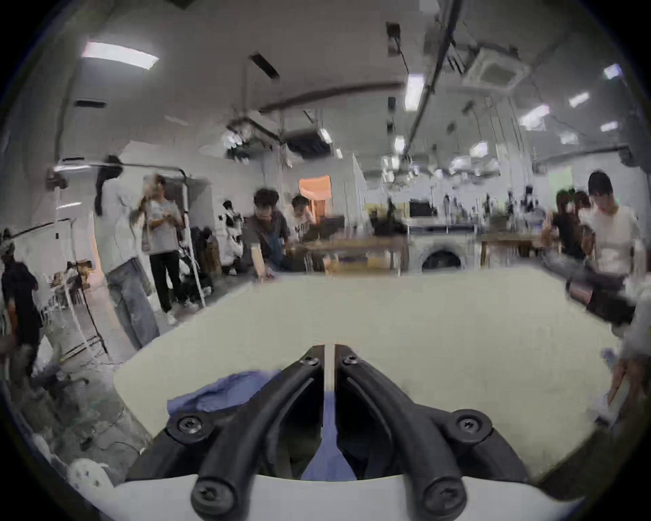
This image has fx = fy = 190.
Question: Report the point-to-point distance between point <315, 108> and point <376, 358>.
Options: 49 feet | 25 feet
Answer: 25 feet

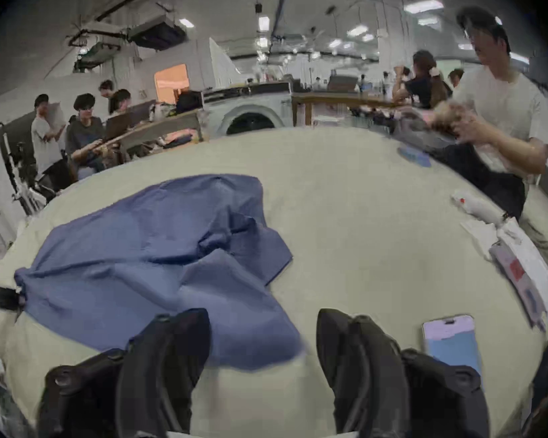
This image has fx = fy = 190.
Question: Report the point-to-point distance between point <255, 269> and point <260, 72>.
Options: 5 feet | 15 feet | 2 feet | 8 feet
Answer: 5 feet

